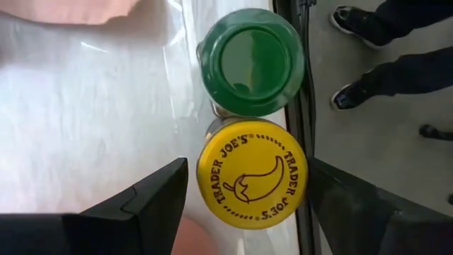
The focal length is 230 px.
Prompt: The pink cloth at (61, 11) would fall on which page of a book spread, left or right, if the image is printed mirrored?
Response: right

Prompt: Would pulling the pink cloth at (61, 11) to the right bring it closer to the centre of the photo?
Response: yes

